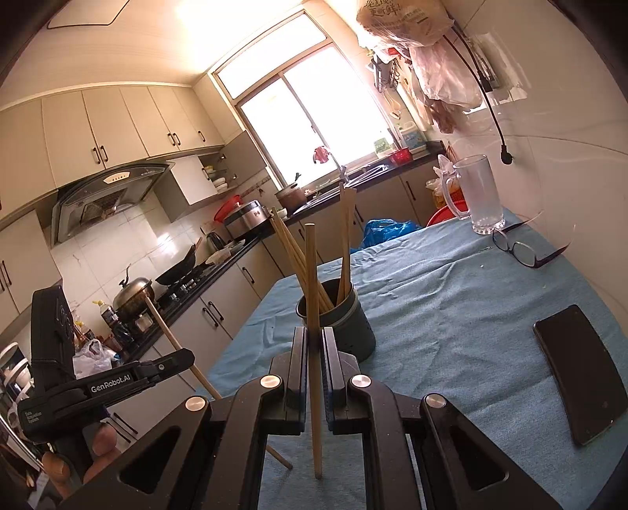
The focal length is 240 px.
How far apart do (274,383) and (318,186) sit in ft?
7.135

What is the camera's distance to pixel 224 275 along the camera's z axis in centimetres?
138.2

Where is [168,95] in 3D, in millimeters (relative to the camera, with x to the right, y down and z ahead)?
(-1282, -1599, 1460)

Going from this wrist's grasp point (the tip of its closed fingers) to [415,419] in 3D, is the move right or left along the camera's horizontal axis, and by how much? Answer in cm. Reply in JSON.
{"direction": "right", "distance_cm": 3.3}

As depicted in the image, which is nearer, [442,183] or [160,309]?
[442,183]

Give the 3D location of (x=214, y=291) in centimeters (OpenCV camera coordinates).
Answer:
(-53.1, 11.4, 128.1)

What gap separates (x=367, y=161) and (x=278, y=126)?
883mm

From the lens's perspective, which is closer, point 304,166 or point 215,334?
point 215,334

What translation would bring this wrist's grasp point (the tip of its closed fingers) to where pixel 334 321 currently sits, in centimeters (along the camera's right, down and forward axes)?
(2.9, 2.3, 15.2)

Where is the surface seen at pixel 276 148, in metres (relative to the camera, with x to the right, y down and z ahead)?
(-0.307, -1.151, 2.049)

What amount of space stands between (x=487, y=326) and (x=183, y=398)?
1155 millimetres

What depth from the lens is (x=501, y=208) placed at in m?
0.364

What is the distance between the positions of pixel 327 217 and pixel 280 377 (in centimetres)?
155.0

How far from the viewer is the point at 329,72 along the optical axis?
5.105 ft

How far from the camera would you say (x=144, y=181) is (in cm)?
120.8

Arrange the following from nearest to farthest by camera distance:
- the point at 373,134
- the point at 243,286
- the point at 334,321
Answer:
1. the point at 334,321
2. the point at 243,286
3. the point at 373,134

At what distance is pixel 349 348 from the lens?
301 millimetres

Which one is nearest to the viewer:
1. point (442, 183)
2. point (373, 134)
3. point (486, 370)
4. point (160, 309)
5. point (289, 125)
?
point (486, 370)

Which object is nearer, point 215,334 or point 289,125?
point 215,334

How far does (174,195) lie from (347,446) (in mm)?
1903

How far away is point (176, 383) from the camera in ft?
2.923

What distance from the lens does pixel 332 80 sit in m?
1.588

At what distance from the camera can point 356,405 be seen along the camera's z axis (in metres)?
0.070

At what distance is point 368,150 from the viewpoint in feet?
5.971

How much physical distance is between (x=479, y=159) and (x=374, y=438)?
1.576ft

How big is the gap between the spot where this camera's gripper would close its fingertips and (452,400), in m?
0.179

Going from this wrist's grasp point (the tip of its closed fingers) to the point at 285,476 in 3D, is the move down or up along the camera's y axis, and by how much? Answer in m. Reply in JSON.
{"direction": "down", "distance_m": 0.190}
